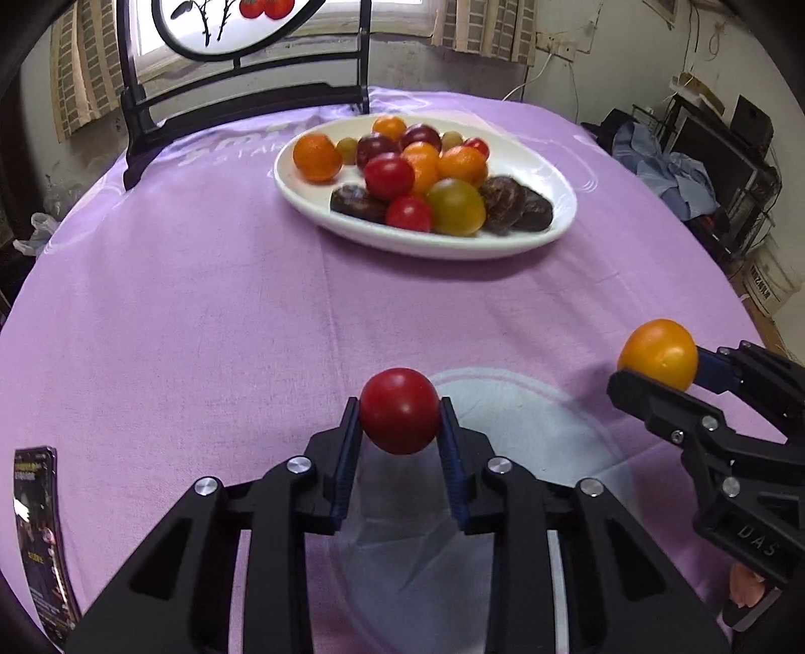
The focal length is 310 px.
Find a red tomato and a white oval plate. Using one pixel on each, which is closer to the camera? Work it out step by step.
Red tomato: at (399, 410), depth ≈ 10.5 cm
White oval plate: at (553, 176), depth ≈ 23.9 cm
Comparison: 10.5 < 23.9
Closer: red tomato
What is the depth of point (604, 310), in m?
0.185
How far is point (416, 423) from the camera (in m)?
0.105
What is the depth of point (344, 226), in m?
0.161
